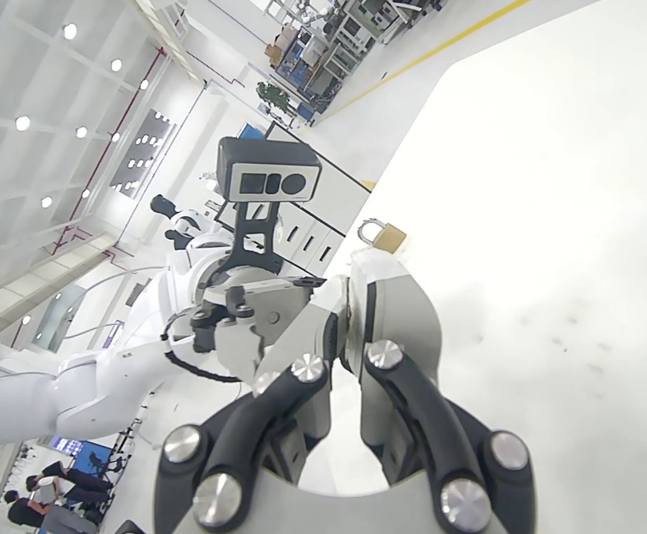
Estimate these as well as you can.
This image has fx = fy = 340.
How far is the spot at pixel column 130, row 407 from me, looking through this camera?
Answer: 473 millimetres.
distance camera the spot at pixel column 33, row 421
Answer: 434 millimetres.
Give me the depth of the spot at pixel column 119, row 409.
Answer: 462 millimetres.
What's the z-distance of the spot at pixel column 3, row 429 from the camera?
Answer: 424 millimetres.
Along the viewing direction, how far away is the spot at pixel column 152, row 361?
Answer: 472 millimetres.
